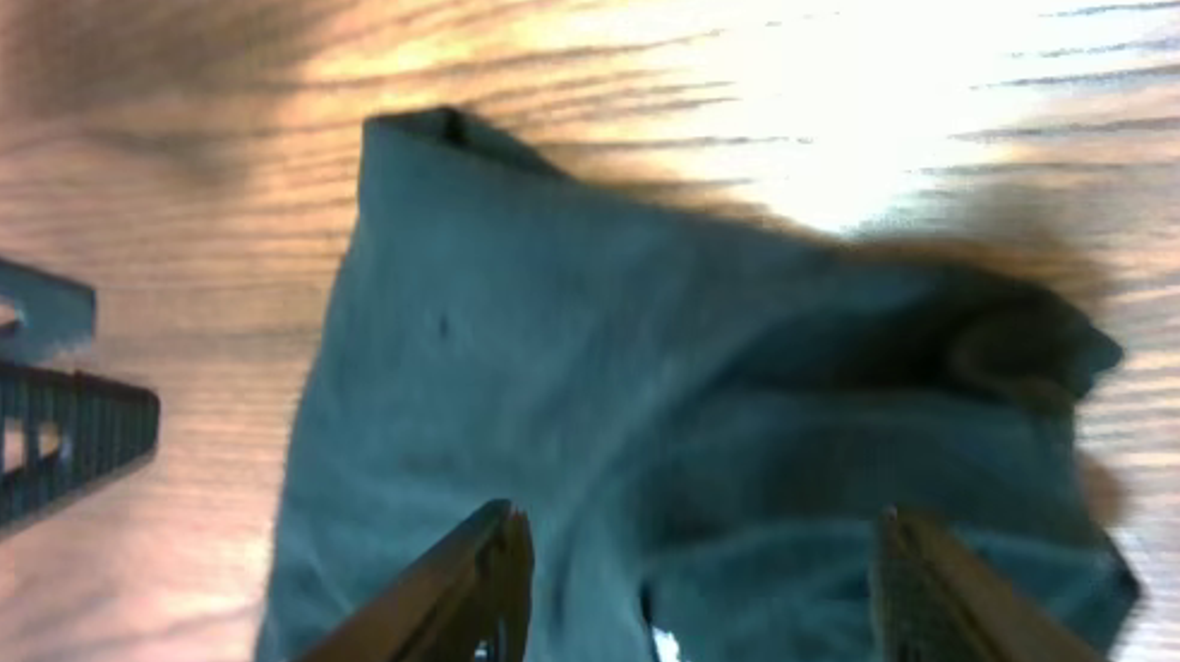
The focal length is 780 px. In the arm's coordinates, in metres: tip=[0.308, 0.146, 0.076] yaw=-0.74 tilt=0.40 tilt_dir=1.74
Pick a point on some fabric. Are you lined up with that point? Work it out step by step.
Fabric: pixel (670, 372)
Going straight down, the gripper lands at: (807, 369)
Offset right in the picture ≈ -0.028 m
Offset up in the picture ≈ -0.002 m
Picture right, in the arm's axes = (cos(yaw), sin(yaw)) = (cos(-0.74), sin(-0.74)) = (0.738, -0.674)
Picture up, in the arm's axes = (-sin(yaw), cos(yaw)) = (0.674, 0.738)
Move = offset right * picture right + offset up * picture up = -0.028 * (0.738, -0.674) + (-0.002) * (0.674, 0.738) = (-0.022, 0.017) m
Target = tip + move = (0.308, 0.146) + (-0.022, 0.017) = (0.286, 0.163) m
Length of the move = sqrt((-0.022)^2 + 0.017^2) = 0.028 m
Lined up (within 0.02 m)? 0.028 >= 0.02, so no
